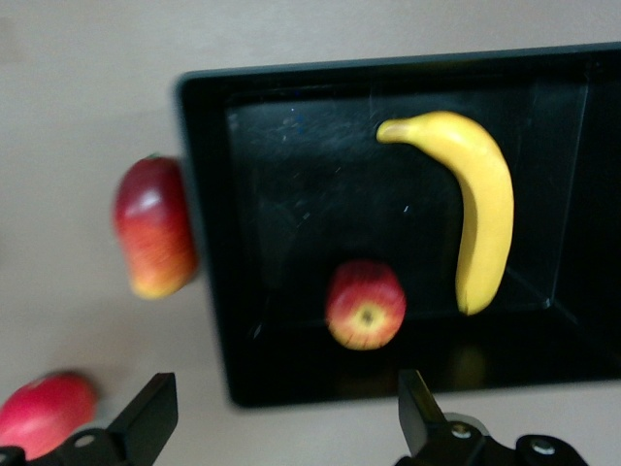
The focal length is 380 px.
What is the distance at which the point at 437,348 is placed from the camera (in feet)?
1.094

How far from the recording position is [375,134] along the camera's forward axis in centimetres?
32.1

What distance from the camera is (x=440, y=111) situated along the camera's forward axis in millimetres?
316

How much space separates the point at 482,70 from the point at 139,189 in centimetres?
26.8

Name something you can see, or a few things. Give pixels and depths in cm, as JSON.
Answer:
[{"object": "banana", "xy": [485, 204], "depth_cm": 30.4}, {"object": "apple", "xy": [367, 304], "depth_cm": 30.0}, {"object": "tray", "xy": [204, 243], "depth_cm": 24.7}, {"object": "red pomegranate", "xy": [43, 413], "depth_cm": 33.6}]

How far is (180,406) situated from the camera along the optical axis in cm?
41.5

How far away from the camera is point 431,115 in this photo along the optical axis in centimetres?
29.2

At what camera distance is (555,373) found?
292 mm

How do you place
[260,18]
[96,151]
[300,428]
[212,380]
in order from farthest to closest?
[300,428]
[212,380]
[96,151]
[260,18]

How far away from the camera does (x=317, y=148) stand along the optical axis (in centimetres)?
32.3

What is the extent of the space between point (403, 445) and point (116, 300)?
0.361 meters

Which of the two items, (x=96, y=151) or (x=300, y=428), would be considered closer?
(x=96, y=151)

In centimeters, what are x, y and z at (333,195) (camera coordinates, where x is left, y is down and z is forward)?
(-1.8, -3.7, 33.8)

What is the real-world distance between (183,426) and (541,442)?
422 millimetres

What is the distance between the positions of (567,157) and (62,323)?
0.504 metres

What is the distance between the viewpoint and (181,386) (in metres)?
0.406

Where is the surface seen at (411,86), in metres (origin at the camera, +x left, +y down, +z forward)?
(-0.081, -0.124, 0.308)
